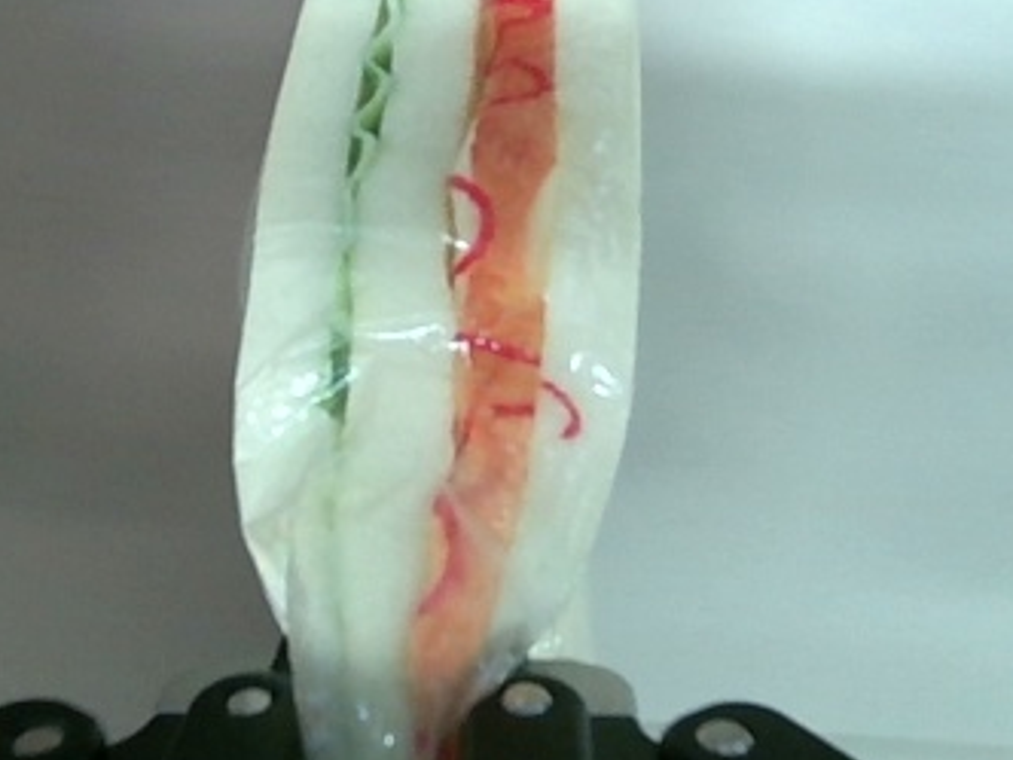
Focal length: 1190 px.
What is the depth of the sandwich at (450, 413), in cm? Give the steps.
Actual size ≈ 4.3 cm
Edge pixels: (235, 402), (625, 423)
Size in pixels = sqrt((625 - 235)^2 + (423 - 402)^2) = 391 px
Depth = focal length * actual size / size in pixels = 1190 * 4.3 / 391 = 13.1 cm
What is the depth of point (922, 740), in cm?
34.6
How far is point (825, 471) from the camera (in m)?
0.32
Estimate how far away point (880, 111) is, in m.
0.29
